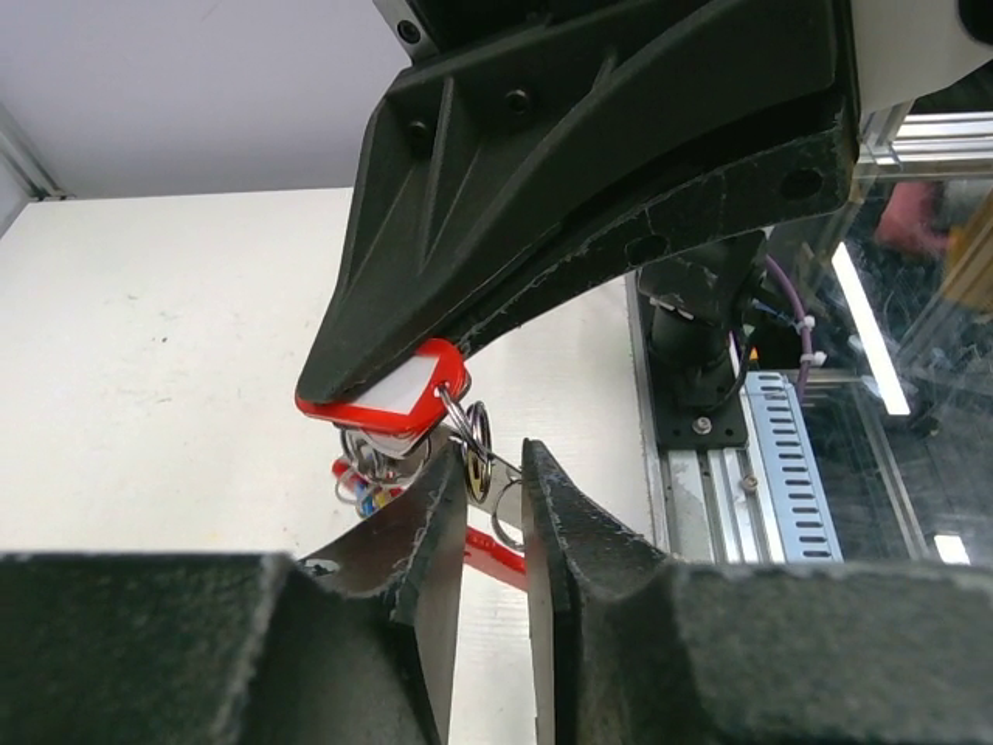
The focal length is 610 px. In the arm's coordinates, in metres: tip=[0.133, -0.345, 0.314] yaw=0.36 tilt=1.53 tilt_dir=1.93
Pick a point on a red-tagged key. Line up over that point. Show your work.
Red-tagged key: at (401, 407)
Going straight down, the gripper lands at: (539, 691)
Error right in the picture ≈ -0.017 m
Error up in the picture ≈ -0.008 m, after correcting for the viewing angle (in raw pixels, the point is above the landing spot)
Picture right, in the arm's axes = (cos(yaw), sin(yaw)) = (cos(0.36), sin(0.36)) = (0.936, 0.352)
Picture up, in the arm's axes = (-sin(yaw), cos(yaw)) = (-0.352, 0.936)
Move = error right · picture right + error up · picture up = -0.017 · (0.936, 0.352) + (-0.008) · (-0.352, 0.936) = (-0.013, -0.013) m
New position = tip + move = (0.133, -0.345) + (-0.013, -0.013) = (0.120, -0.358) m
Length of the move = √((-0.013)² + (-0.013)²) = 0.018 m
Lined up before moving (within 0.02 m)? 0.018 < 0.02, so yes
